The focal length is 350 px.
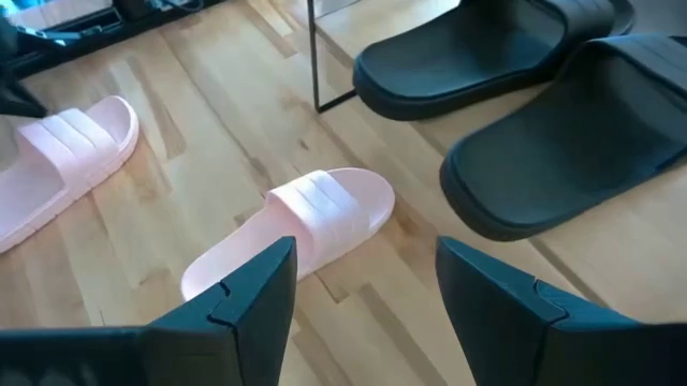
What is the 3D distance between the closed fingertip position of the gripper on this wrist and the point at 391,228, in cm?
31.2

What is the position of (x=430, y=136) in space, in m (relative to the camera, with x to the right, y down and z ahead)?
(0.075, -0.049, 0.303)

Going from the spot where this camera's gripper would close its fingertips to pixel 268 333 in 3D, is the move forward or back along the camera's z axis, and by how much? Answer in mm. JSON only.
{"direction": "back", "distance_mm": 34}

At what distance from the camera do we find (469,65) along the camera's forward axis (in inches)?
11.90

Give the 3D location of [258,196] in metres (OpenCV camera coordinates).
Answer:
(-0.107, 0.003, 0.438)

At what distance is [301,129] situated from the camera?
491mm

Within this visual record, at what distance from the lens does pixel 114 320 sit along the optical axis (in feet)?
1.196

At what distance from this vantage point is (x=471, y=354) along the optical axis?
0.086 metres

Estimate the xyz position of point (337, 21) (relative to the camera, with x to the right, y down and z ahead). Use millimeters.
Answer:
(-7, -184, 374)

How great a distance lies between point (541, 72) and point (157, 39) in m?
0.589

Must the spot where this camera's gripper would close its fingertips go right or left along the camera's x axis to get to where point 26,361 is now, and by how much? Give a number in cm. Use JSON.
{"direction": "left", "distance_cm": 4.2}

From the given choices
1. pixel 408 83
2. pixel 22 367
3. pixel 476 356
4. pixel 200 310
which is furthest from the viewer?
pixel 408 83

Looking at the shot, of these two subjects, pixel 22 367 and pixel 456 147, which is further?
pixel 456 147

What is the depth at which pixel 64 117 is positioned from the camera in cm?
44.0

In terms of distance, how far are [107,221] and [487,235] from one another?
0.425 m

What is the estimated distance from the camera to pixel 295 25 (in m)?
0.607

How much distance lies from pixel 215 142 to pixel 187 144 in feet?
0.126

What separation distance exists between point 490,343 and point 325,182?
309 mm

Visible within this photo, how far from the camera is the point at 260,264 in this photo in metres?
0.082

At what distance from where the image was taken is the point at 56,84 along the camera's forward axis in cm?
53.8

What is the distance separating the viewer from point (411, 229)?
1.365ft

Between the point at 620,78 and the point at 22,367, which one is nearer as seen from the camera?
the point at 22,367

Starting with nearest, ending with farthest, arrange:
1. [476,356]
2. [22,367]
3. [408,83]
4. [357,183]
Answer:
[22,367] → [476,356] → [408,83] → [357,183]

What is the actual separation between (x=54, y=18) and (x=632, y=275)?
34.16 inches

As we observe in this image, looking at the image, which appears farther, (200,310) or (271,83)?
(271,83)

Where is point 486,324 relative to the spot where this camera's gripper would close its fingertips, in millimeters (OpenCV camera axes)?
(22, 11, -31)

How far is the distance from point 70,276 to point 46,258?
0.133ft
